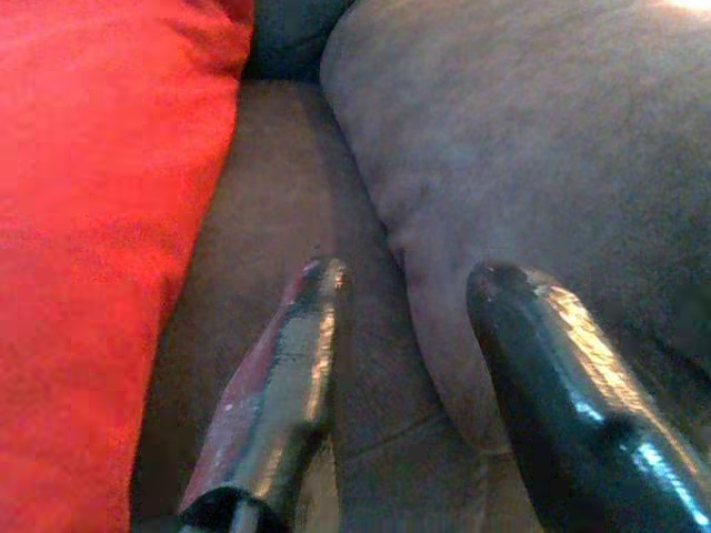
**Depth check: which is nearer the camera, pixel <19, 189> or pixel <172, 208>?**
Pixel <19, 189>.

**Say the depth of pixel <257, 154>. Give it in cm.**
35.6 cm.

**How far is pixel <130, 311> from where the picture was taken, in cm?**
18.1 cm.

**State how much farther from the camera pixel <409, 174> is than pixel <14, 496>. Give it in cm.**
14.0 cm.

